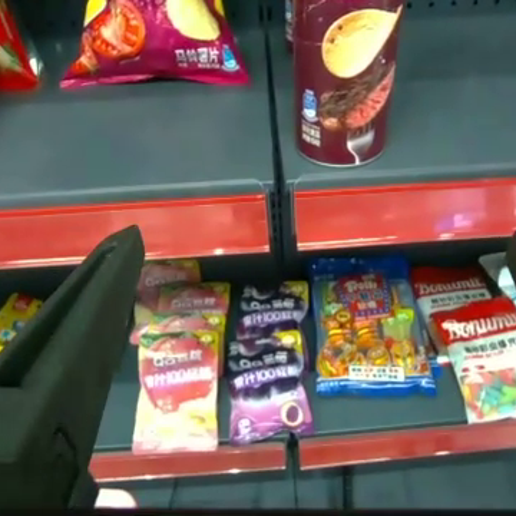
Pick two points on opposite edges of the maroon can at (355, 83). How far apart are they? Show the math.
Real size ≈ 6.1 cm
Opposite edges: (295, 83), (393, 83)
Size in pixels = 393 - 295 = 98 px
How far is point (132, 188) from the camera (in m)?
0.31
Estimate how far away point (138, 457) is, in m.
0.61
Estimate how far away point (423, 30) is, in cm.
50.3
